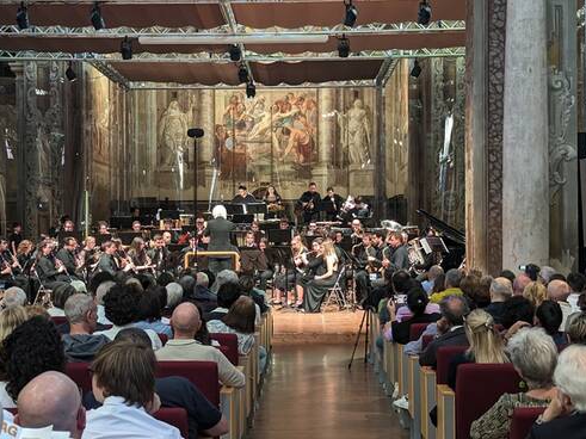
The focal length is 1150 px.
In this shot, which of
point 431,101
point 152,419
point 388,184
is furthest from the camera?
point 388,184

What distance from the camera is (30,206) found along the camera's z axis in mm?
26901

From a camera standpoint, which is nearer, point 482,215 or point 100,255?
point 482,215

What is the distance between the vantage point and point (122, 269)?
1952cm

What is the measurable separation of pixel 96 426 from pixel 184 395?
1.06m

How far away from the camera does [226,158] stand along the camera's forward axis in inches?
1411

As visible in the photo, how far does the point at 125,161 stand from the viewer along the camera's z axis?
34.5 metres

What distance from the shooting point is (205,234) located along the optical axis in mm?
22666

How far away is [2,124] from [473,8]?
1627 cm

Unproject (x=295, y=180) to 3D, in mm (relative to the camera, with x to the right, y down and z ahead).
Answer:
(74, -1204, 35817)

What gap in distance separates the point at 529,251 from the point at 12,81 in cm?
1785

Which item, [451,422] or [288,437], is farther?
[288,437]

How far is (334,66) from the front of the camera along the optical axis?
3121cm

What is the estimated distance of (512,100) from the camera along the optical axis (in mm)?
13365

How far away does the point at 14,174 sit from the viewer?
1080 inches

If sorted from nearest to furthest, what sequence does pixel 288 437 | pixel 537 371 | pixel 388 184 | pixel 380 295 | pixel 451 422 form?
pixel 537 371 < pixel 451 422 < pixel 288 437 < pixel 380 295 < pixel 388 184

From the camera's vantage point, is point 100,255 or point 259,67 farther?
point 259,67

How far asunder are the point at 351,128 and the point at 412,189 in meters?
7.78

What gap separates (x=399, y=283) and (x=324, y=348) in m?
3.89

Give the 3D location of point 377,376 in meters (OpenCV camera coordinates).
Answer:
(0.91, 1.68, 12.34)

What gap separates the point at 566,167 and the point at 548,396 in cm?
882

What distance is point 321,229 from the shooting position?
2378 cm

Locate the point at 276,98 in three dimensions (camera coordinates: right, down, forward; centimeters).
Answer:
(-52, -379, 3606)
